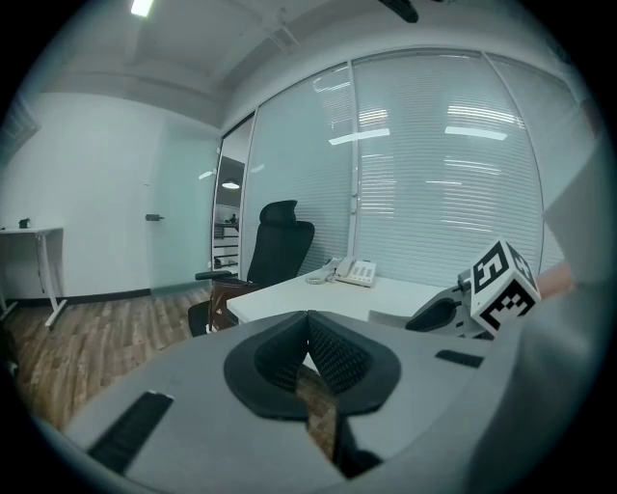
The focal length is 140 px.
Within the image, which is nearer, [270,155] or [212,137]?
[270,155]

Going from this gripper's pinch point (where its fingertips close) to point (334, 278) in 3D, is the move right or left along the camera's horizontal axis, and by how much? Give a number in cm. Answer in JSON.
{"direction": "right", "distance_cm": 10.4}

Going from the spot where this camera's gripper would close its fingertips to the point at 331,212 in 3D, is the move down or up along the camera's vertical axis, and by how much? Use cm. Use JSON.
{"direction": "up", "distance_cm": 24.8}

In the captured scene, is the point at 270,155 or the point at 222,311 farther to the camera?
the point at 270,155

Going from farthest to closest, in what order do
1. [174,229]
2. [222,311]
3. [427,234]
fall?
[174,229], [427,234], [222,311]

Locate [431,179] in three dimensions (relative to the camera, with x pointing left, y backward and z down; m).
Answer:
(-0.618, -0.564, -0.323)

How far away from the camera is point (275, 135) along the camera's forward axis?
3.748ft

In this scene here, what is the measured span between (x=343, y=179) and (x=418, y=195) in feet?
1.40

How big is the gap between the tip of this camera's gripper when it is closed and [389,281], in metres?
0.66

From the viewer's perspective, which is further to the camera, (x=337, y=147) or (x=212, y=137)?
(x=212, y=137)

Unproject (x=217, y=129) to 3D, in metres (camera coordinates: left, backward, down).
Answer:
(1.489, -1.782, -1.879)

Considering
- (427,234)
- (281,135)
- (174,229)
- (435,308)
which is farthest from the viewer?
(174,229)

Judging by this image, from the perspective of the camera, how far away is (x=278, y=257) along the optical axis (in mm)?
885

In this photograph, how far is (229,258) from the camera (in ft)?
7.21

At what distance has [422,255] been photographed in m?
0.61

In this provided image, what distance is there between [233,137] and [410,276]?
9.274 feet

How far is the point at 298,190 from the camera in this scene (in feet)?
3.33

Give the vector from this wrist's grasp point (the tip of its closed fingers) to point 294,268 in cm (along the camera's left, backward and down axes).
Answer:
(8.3, -67.5, 8.1)

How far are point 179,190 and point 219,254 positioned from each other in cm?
112.4

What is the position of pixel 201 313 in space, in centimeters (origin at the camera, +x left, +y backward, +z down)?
(63.2, -69.6, 40.8)

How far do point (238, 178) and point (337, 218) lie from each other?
1878 millimetres

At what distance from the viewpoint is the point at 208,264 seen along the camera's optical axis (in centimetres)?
199.0

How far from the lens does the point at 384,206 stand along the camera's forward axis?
708 mm

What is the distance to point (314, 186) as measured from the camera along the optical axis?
93.6 centimetres

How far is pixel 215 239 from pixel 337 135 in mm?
2174

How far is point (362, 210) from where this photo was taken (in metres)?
0.77

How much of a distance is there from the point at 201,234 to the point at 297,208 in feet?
5.67
